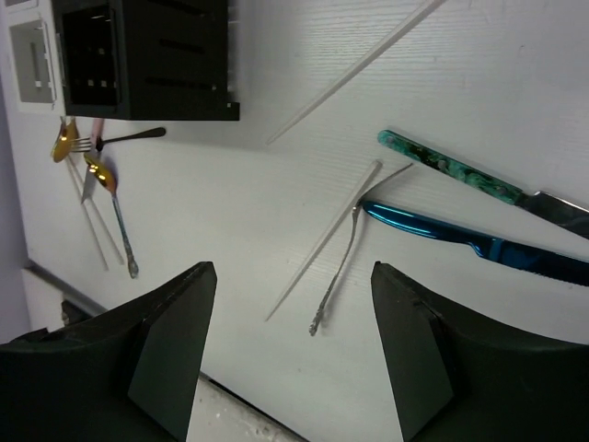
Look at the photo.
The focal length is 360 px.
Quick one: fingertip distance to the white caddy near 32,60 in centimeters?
41.7
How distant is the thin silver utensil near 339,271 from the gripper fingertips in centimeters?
21.2
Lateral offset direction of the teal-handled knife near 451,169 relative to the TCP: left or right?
right
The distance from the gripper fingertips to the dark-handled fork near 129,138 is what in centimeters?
44.4
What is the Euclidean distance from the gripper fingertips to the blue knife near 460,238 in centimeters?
19.2
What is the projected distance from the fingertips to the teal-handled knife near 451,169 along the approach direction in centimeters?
13.0
